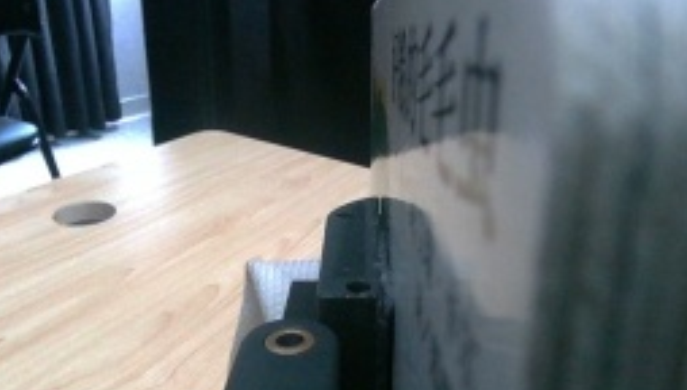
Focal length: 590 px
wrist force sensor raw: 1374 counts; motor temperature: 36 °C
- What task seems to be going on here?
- The gripper seems to be holding or handling a pale, shiny item with dark writing above a table, though the exact goal is unclear.
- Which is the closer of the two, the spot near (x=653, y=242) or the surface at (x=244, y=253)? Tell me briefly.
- It looks like the spot near (x=653, y=242) is nearer.
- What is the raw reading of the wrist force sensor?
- 1374 counts
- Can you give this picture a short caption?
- A close-up of a pale, shiny surface with dark characters beside black gripper parts, over a wood-grain table.
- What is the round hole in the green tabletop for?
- The tabletop is light wood-coloured, not green; the hole may be for cables.
